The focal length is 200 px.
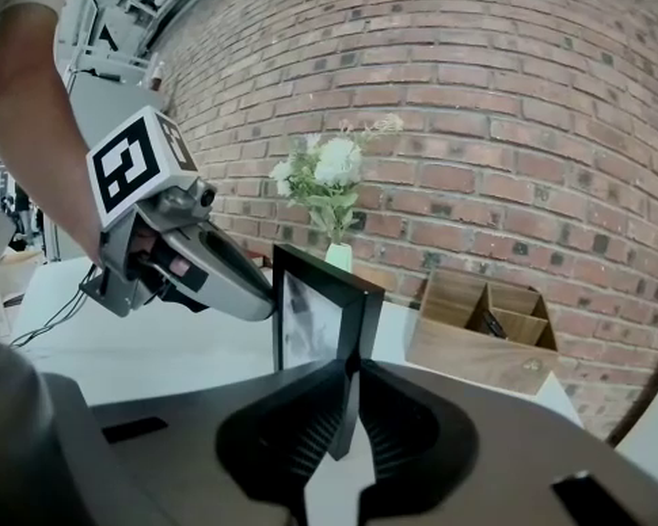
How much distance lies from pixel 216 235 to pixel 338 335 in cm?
15.1

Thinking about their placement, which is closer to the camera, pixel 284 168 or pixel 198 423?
pixel 198 423

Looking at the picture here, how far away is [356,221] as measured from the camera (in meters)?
0.454

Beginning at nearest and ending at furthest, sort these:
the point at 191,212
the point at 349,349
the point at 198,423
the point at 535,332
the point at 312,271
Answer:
the point at 198,423
the point at 349,349
the point at 312,271
the point at 191,212
the point at 535,332

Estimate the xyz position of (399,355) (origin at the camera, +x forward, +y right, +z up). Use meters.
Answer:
(0.267, 0.098, -0.134)

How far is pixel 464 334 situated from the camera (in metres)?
0.207

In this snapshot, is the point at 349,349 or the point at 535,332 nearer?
the point at 349,349

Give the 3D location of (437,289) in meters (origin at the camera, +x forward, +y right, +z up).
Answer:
(0.312, 0.180, -0.045)

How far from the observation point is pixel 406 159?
14.86 inches

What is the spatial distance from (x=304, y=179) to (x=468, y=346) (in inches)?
13.96

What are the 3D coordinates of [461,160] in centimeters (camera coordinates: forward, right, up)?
(32.4, 25.3, 20.3)

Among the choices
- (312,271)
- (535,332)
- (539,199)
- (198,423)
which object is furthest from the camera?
(539,199)

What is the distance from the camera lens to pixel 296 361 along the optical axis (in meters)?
0.172

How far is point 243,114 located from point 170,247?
67.0 cm

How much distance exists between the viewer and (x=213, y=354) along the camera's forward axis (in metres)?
0.242

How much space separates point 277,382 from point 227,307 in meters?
0.099

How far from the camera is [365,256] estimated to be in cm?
45.9

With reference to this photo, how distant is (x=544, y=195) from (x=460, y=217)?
180 mm

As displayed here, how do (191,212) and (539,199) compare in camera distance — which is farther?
(539,199)

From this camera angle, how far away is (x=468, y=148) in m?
0.312

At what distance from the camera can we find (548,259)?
0.875ft

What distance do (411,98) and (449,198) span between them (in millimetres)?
235

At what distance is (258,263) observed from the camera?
1.938 feet
